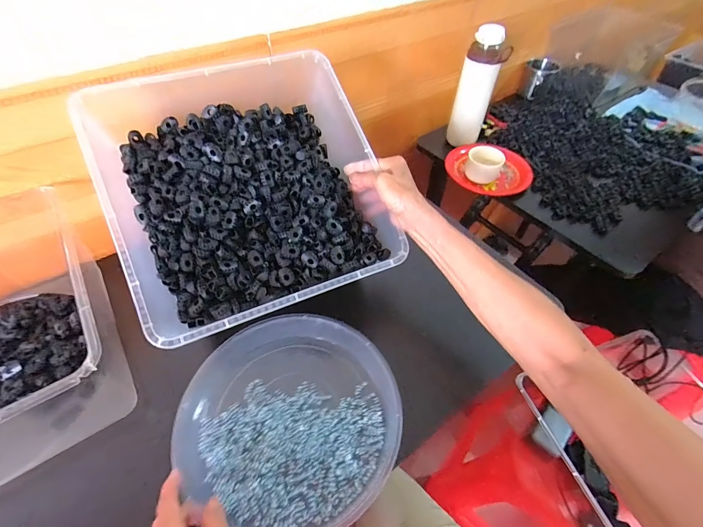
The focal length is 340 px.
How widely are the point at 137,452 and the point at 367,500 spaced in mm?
289

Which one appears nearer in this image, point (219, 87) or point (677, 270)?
point (219, 87)

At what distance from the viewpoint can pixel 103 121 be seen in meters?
0.416

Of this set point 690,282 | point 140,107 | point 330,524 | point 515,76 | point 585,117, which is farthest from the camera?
point 515,76

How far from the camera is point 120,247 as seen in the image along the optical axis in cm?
34.3

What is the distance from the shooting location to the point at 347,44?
70.3 centimetres

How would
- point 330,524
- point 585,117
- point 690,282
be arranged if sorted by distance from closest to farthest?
1. point 330,524
2. point 690,282
3. point 585,117

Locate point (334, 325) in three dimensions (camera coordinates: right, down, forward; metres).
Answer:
(-0.021, 0.081, 0.441)

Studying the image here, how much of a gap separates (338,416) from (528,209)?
1.708 ft

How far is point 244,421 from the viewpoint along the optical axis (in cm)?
38.5

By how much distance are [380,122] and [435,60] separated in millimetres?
170

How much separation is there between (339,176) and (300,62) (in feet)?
0.546

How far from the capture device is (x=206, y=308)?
0.396 m

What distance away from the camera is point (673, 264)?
687 millimetres

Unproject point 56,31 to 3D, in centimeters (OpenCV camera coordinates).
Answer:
(-87.3, -68.5, 100.1)

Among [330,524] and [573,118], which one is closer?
[330,524]

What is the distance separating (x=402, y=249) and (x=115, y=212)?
31.6 centimetres

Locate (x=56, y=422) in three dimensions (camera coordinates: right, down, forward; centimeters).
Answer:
(-33.4, 18.1, 38.4)

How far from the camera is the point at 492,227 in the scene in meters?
0.824

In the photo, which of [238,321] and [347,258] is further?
[347,258]

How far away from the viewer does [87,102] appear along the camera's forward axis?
1.301 feet

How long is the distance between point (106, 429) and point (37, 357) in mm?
131

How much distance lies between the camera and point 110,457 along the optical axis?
1.298 feet
